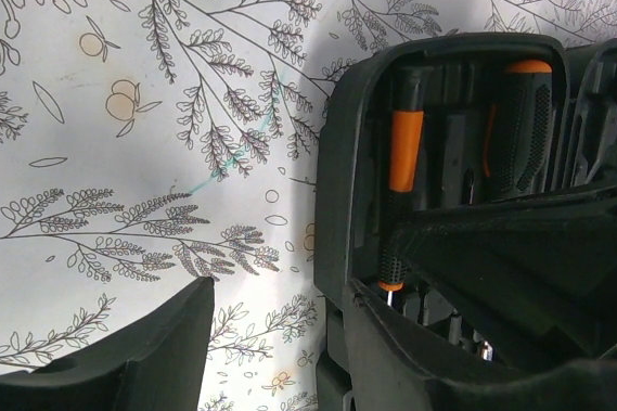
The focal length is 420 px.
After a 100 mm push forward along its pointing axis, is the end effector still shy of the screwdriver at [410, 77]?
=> No
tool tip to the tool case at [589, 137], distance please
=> The tool case is 250 mm away.
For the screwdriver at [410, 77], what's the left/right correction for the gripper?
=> Around 49 mm right.
